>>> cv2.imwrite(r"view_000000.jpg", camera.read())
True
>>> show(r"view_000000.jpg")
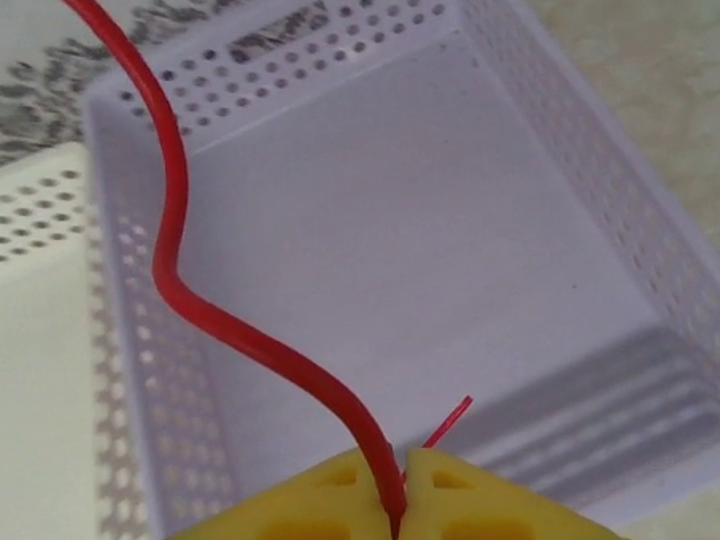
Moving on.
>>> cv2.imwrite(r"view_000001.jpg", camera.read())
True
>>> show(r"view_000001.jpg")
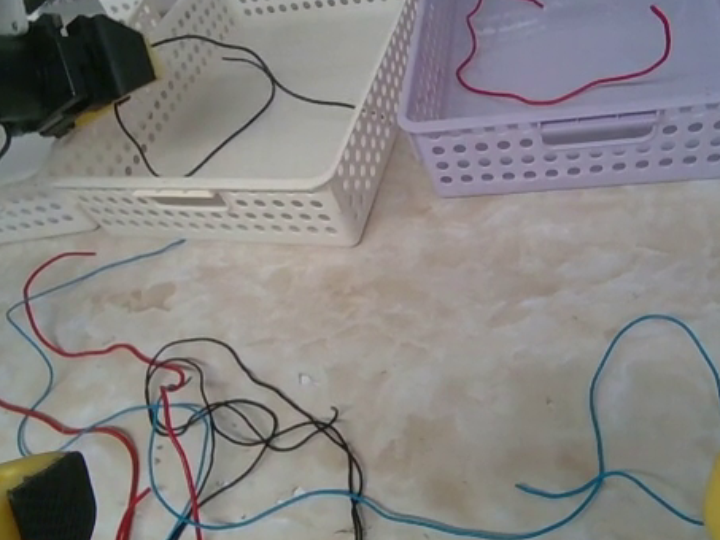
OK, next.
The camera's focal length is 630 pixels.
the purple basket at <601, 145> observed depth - 392 millimetres
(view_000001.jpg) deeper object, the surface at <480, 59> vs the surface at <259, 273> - the surface at <480, 59>
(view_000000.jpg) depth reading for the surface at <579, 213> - 348 millimetres
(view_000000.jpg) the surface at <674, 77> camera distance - 370 millimetres
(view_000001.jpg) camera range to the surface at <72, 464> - 94 millimetres
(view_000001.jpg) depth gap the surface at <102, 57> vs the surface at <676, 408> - 112 millimetres
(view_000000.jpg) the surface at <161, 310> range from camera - 346 millimetres
